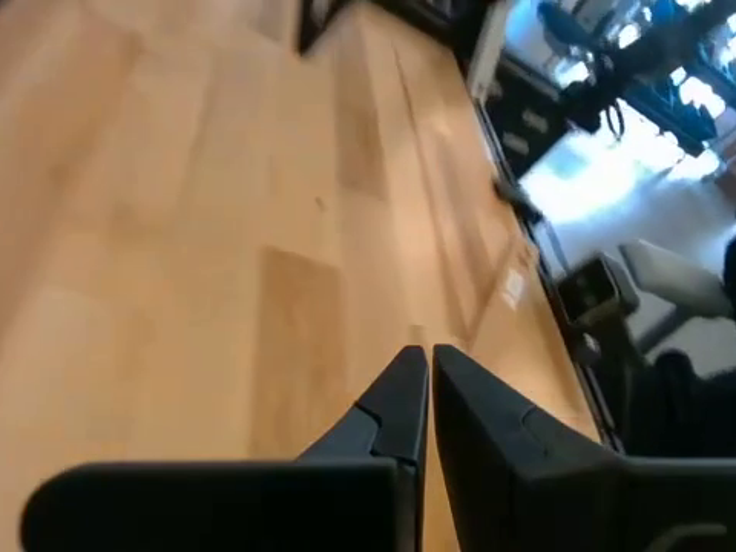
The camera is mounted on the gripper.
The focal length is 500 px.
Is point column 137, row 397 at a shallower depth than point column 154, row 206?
Yep.

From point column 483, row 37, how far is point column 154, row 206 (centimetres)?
Approximately 49.3 centimeters.

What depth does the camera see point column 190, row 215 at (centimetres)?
Approximately 25.3 centimeters.

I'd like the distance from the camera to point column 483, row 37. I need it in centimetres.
Approximately 59.1 centimeters.

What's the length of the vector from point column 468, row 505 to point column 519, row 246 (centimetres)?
Approximately 35.9 centimeters.

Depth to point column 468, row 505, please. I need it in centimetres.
Approximately 7.5 centimeters.

